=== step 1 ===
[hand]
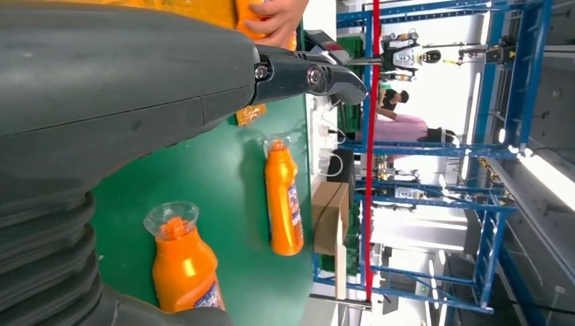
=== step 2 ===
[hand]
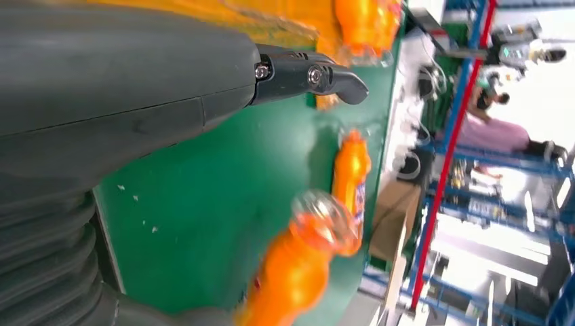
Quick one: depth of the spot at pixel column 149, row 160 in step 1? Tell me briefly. Estimated at 13.8 in.
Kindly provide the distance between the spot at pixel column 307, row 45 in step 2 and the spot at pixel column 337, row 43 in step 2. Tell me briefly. Approximately 3.3 in.
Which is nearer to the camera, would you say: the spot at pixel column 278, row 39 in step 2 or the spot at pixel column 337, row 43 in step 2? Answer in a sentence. The closer one is the spot at pixel column 278, row 39 in step 2.
